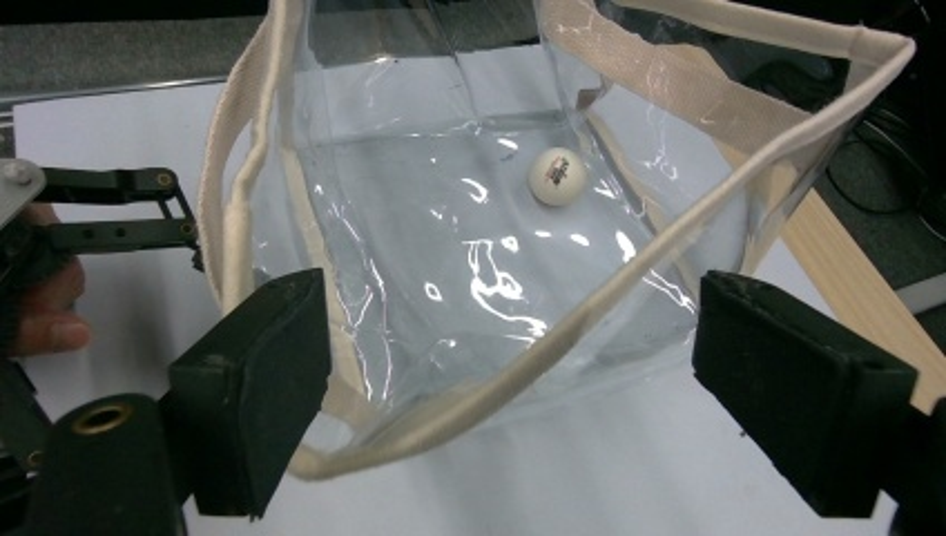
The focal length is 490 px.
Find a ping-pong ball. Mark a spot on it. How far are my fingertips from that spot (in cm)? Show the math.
Where the fingertips would meet: pixel (510, 295), depth ≈ 11.2 cm
Ping-pong ball: pixel (556, 173), depth ≈ 35.7 cm
Ahead = object depth − fingertip depth = 35.7 − 11.2 = 24.5 cm
Right of the fingertips ≈ 5.3 cm
Down from the fingertips ≈ -7.6 cm
Distance = √(ahead² + right² + down²) = √(24.5² + 5.3² + (-7.6)²) = 26.2 cm
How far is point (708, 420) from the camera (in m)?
0.302
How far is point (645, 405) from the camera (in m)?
0.300
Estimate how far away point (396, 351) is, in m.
0.288
